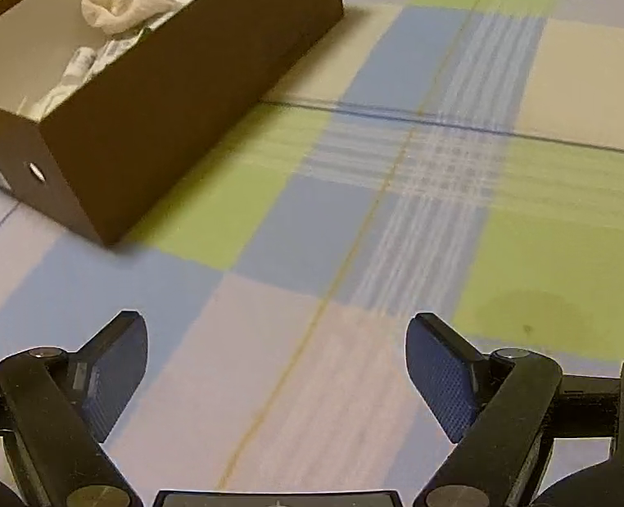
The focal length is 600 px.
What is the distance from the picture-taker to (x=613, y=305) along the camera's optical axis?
319 mm

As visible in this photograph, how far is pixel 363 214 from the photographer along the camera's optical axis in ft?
1.324

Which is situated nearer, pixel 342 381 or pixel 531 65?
pixel 342 381

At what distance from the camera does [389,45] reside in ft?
1.727

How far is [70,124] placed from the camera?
35.2 centimetres

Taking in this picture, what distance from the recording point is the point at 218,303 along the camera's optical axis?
37.6 cm

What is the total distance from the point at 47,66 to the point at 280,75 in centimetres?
25.1

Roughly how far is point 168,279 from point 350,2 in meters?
0.360

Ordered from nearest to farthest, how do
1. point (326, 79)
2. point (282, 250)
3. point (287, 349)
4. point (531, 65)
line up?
point (287, 349) < point (282, 250) < point (531, 65) < point (326, 79)

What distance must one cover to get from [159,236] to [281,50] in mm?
201

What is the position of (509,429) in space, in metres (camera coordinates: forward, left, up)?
(0.076, -0.026, -0.024)

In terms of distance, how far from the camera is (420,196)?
0.403 m

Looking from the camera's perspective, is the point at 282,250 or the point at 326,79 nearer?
the point at 282,250

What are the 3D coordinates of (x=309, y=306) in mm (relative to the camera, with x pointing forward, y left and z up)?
(361, 2, -31)

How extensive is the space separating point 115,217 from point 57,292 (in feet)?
0.222

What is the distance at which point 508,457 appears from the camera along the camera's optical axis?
0.070 m

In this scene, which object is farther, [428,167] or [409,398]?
[428,167]

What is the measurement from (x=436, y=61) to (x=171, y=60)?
0.228 metres

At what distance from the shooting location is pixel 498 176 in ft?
1.317

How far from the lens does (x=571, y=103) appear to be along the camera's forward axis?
434 mm

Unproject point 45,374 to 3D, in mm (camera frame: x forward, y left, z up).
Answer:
(86, 40, -19)

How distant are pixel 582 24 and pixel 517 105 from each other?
0.465 feet

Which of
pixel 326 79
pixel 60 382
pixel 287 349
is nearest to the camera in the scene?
pixel 60 382
